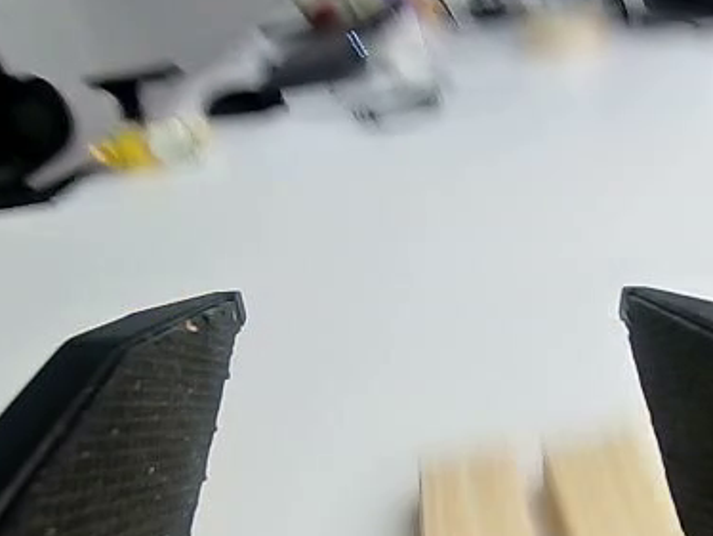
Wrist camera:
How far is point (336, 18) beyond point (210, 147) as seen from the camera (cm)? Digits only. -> 40.0
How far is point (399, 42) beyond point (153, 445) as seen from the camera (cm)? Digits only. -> 75.9
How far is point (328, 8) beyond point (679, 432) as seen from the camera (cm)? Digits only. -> 97.7
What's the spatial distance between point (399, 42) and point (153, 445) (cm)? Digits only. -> 84.0
